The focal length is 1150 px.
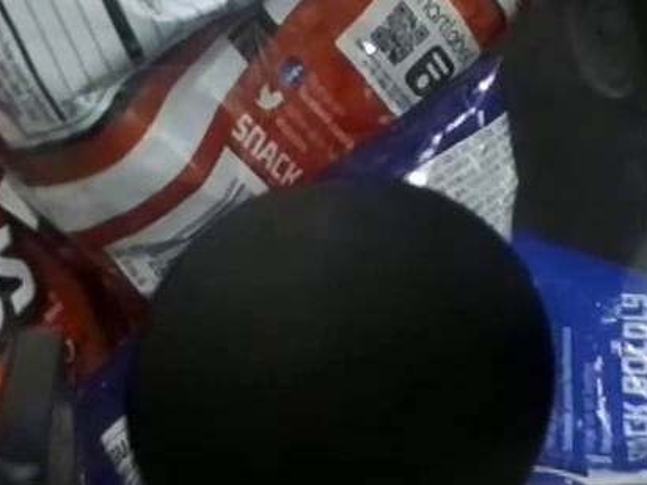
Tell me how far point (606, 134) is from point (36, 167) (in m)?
0.145

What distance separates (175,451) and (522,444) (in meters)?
0.045

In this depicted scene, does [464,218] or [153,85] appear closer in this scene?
[464,218]

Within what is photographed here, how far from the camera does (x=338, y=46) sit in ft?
0.721

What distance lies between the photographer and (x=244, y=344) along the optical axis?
0.147 meters

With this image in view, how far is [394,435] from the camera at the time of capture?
0.491ft

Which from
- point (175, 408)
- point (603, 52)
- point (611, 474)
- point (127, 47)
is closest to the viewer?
point (175, 408)

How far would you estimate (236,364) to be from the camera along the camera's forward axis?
0.146m

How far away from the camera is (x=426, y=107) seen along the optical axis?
22.4 centimetres

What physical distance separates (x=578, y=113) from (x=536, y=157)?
0.014 metres

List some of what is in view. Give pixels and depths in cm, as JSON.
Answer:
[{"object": "black knob", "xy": [341, 394], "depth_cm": 14.8}]

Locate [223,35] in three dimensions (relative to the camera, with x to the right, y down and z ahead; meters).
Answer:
(-0.018, -0.038, 0.207)

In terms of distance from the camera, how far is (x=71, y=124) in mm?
194

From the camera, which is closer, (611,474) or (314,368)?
(314,368)

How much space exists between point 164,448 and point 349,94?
95 millimetres

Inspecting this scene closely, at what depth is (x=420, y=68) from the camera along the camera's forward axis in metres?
0.226

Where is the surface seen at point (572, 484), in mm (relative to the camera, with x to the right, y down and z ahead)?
(50, 49, 243)

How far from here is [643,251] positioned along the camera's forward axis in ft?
0.942
